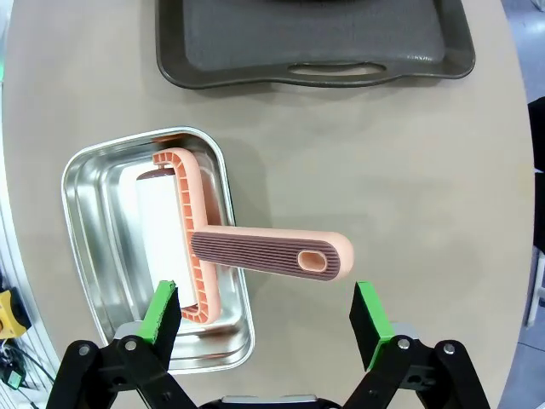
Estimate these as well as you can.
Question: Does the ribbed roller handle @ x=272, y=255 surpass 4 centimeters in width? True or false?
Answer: False

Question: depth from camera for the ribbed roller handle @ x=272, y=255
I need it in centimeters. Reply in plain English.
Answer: Along the camera's viewing axis, the ribbed roller handle @ x=272, y=255 is 16.2 centimeters out.

